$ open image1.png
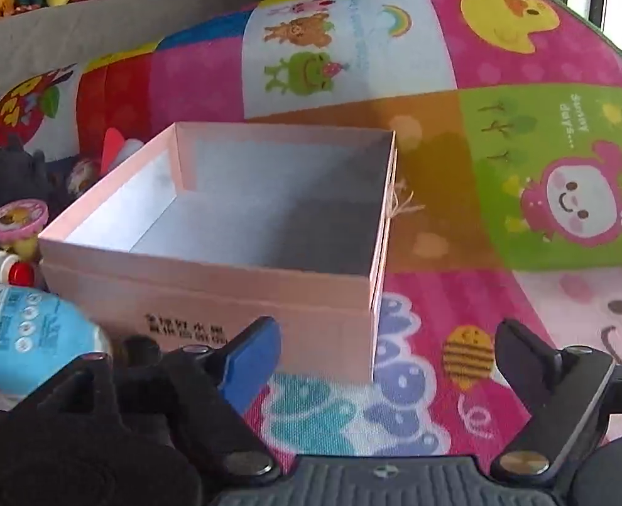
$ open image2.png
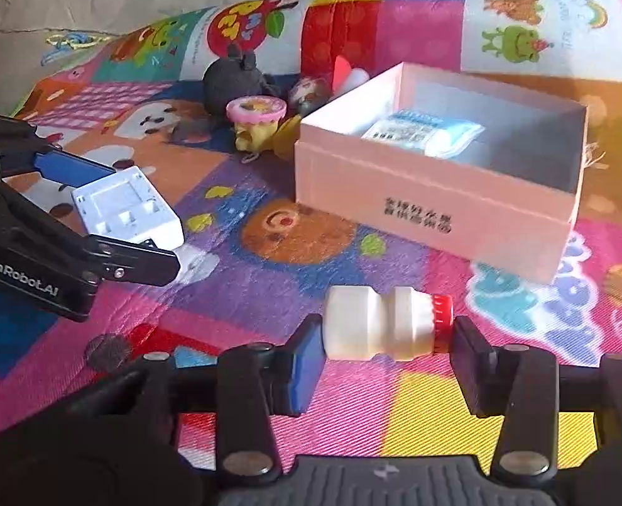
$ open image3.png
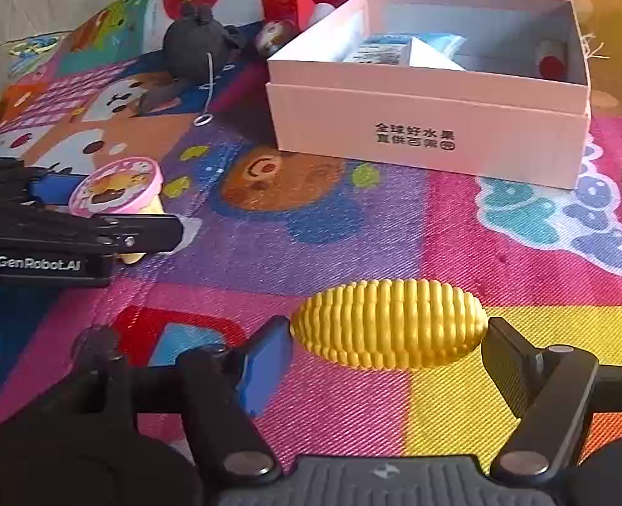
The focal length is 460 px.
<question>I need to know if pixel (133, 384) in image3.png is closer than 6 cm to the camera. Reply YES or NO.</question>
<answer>NO</answer>
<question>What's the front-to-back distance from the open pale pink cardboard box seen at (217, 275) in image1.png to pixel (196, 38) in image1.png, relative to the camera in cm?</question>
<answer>23.3</answer>
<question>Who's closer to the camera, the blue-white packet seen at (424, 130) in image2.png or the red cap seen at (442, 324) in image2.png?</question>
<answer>red cap</answer>
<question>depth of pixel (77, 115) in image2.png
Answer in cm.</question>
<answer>54.2</answer>
